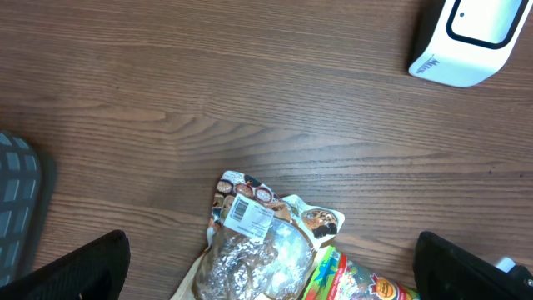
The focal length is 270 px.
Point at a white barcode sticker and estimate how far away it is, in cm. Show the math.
Location: (248, 219)
Endpoints: (230, 209), (268, 227)
Span in pixels = √((268 − 230)² + (227 − 209)²) = 42 px
Real span ≈ 4.8 cm
Depth = focal length × real span / span in pixels = 270 × 4.8 / 42 = 30.9 cm
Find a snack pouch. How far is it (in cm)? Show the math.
Location: (272, 232)
Endpoints: (207, 236), (308, 277)
Span in pixels = √((308 − 207)² + (277 − 236)²) = 109 px
Real span ≈ 12.7 cm
Depth = focal length × real span / span in pixels = 270 × 12.7 / 109 = 31.5 cm
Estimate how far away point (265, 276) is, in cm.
30.1
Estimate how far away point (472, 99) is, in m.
0.358
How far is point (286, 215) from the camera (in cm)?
31.1
